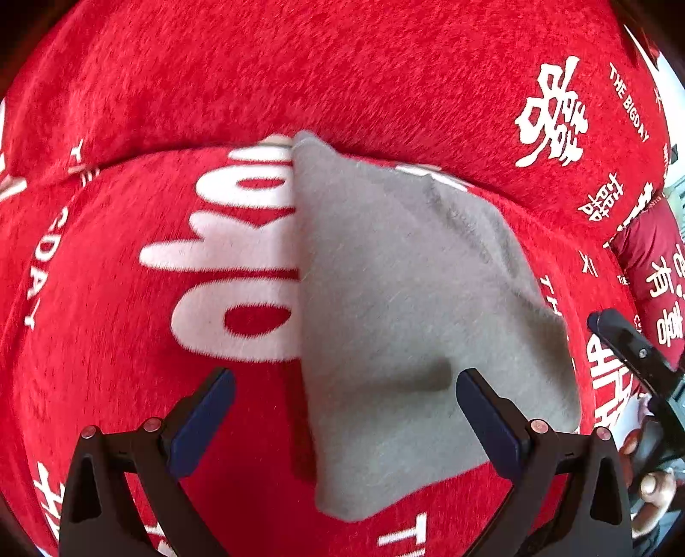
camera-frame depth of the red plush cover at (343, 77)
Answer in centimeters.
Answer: 17.8
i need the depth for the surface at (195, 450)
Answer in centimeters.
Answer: 6.7
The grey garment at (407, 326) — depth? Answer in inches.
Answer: 4.9
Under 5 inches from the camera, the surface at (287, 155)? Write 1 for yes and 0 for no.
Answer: 0
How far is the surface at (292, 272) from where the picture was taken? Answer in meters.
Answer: 0.195
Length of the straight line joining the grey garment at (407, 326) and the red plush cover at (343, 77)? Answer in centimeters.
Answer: 21.7
